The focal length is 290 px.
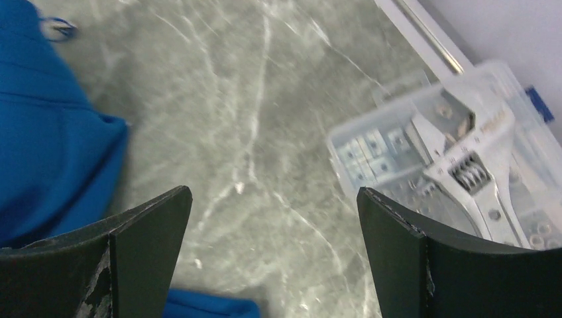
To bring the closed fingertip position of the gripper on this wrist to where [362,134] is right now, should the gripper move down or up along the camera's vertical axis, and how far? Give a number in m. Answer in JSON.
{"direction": "up", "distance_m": 0.035}

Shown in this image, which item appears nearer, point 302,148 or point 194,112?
point 302,148

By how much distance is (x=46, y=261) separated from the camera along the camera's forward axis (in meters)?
0.059

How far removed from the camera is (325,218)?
23.8 centimetres

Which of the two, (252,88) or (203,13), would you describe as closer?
(252,88)

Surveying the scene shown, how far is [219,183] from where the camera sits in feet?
0.848

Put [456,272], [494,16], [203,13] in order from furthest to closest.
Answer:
[203,13] > [494,16] > [456,272]

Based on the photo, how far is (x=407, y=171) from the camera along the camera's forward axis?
19.5 centimetres

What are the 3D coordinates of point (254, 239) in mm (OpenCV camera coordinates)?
(-27, 70, 245)

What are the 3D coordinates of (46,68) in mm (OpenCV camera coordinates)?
(-175, -65, 208)

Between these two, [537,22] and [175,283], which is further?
[175,283]

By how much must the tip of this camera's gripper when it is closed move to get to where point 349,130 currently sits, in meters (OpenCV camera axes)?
(0.051, -0.038, 0.056)

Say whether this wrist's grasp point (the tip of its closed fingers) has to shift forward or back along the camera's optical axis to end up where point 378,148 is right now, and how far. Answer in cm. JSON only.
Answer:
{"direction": "forward", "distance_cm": 5.2}

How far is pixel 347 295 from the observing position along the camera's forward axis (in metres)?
0.225

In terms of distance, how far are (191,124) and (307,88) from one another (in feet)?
0.375

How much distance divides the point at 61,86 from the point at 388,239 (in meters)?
0.251

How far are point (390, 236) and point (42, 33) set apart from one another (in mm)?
268

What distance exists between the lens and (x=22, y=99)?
193mm

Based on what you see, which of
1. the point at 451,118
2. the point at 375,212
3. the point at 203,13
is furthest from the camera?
the point at 203,13

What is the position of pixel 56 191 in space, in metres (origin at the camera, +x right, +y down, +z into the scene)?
(-0.178, 0.026, 0.220)

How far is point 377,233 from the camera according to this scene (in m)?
0.118

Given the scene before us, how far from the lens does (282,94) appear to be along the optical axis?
0.867ft

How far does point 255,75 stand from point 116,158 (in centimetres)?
15.0

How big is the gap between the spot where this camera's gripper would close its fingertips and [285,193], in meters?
0.099

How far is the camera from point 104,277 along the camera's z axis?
0.254ft

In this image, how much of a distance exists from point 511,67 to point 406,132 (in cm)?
12.0

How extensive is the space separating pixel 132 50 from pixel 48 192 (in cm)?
16.3
